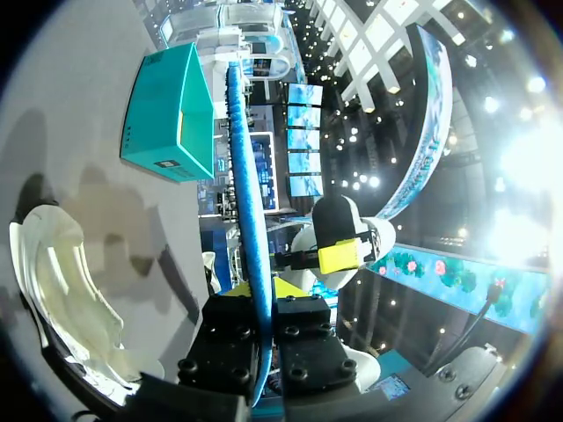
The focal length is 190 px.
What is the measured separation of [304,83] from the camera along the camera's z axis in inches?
240.26

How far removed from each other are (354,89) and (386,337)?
793.7 centimetres

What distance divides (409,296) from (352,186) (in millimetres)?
3991

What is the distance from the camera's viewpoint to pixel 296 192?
689.8cm

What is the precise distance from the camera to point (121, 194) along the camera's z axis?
0.929ft

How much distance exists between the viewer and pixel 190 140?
630 mm

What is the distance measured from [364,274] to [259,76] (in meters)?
7.827

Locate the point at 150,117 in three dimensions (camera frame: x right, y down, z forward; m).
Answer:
(-0.248, -0.186, 0.275)

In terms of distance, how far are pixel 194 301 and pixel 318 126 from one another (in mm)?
7355

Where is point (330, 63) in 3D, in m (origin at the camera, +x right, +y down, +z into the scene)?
(2.196, -5.887, 5.502)

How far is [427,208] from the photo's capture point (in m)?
3.429

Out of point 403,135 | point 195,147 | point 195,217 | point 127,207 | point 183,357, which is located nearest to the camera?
point 127,207

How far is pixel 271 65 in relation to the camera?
4.882 meters

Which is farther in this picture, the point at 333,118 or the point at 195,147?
the point at 333,118

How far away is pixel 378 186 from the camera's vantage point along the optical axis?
15.804 feet

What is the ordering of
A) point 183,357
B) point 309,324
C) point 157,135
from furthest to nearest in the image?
point 183,357 > point 157,135 > point 309,324

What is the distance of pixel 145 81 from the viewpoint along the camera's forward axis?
269 mm

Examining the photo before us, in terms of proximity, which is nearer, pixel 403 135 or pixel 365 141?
pixel 403 135

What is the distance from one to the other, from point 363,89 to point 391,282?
575.4 centimetres

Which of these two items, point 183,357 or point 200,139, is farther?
point 200,139

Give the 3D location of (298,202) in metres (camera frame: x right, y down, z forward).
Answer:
(0.867, -0.298, 6.961)

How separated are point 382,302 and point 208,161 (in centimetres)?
606.3

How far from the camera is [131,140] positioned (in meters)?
0.271
